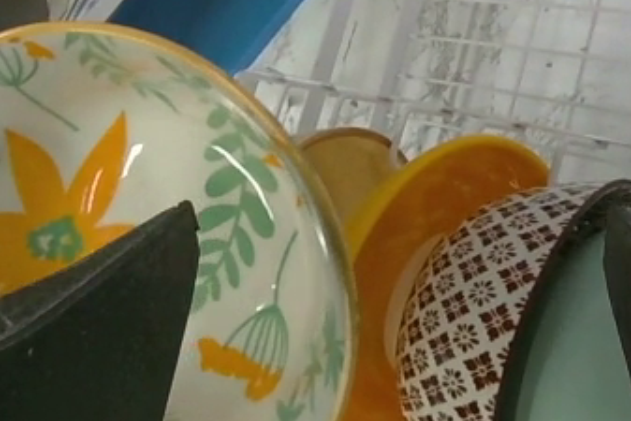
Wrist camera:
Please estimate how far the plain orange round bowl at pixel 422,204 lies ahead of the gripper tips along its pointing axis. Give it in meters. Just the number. 0.053
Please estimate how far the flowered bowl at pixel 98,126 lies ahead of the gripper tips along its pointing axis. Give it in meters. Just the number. 0.039
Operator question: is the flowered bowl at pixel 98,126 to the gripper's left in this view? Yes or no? yes
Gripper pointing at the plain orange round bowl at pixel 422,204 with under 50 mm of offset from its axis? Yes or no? no
